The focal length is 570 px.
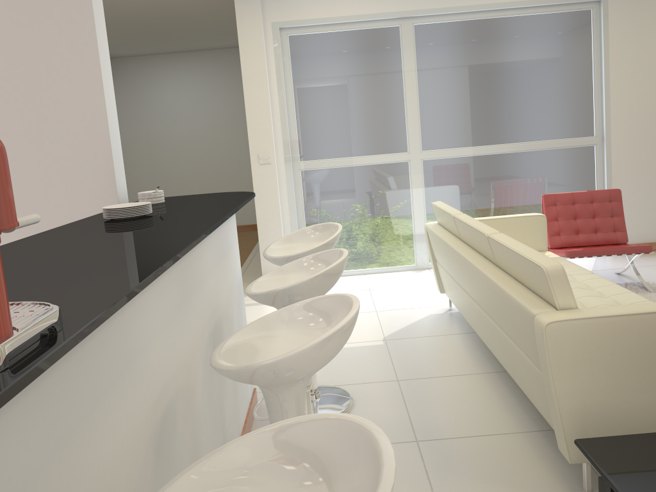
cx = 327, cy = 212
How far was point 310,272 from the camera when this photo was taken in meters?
2.51

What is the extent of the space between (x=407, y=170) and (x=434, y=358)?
8.86 ft

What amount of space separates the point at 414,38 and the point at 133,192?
6224mm

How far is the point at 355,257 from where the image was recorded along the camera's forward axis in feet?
20.2

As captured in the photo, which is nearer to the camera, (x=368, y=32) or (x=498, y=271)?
(x=498, y=271)

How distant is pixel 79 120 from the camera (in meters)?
3.05

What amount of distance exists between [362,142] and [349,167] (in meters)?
0.30

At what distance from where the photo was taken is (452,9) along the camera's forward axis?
18.9ft

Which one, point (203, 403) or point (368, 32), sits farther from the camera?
point (368, 32)

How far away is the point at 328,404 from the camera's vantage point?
3102mm

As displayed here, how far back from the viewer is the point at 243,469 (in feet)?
3.36

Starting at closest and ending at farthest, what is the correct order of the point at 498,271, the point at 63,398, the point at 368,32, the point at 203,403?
the point at 63,398 < the point at 203,403 < the point at 498,271 < the point at 368,32

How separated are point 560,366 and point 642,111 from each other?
4.76 metres

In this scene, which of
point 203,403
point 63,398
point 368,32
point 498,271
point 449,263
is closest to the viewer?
point 63,398

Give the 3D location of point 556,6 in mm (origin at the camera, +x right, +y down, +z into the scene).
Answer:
(2343, -2111, 5817)

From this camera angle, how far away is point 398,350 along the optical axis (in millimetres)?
3919

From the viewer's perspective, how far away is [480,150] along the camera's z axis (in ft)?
19.7

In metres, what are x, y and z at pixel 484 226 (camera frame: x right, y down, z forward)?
(0.88, 0.08, 3.18)

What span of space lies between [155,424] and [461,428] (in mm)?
1780

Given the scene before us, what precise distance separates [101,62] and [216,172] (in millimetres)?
7045

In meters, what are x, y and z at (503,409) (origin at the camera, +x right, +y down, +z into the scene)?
(0.92, 1.03, 2.98)

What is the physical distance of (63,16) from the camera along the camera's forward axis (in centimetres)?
299

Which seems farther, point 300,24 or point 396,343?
point 300,24
